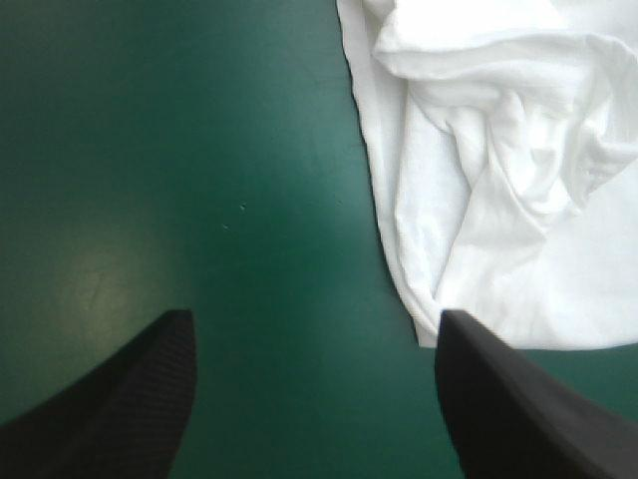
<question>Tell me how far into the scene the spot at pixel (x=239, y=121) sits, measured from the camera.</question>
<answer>261 mm, roughly.</answer>
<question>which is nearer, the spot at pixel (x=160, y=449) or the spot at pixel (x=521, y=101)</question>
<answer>That would be the spot at pixel (x=160, y=449).</answer>
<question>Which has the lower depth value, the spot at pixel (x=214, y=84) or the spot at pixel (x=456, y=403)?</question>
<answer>It looks like the spot at pixel (x=456, y=403) is nearer.</answer>
